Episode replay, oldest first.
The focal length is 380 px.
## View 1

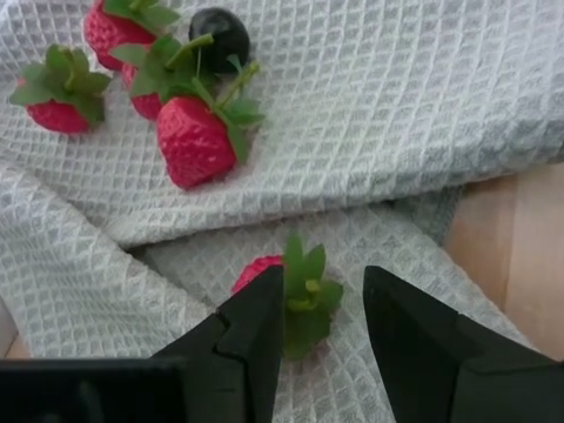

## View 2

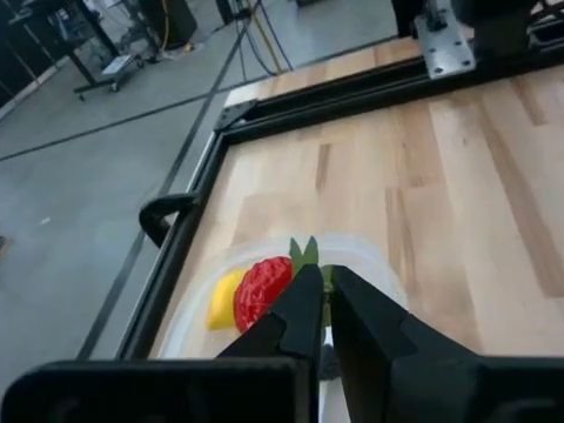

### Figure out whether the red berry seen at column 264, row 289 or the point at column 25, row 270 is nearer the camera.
The red berry seen at column 264, row 289

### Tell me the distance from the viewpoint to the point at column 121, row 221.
213.5 cm

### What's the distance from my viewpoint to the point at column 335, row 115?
48.8 cm

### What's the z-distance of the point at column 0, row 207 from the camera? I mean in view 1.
15.9 cm

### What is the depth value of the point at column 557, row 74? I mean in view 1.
10.1 cm

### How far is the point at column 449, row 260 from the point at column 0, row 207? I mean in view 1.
17.5 cm

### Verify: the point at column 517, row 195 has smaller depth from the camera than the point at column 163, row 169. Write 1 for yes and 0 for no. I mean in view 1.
1

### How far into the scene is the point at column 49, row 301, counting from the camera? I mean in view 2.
186.2 cm

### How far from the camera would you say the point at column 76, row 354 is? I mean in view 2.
153.7 cm

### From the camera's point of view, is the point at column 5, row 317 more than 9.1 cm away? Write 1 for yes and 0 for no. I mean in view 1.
1

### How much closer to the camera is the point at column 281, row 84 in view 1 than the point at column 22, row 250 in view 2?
217.1 cm

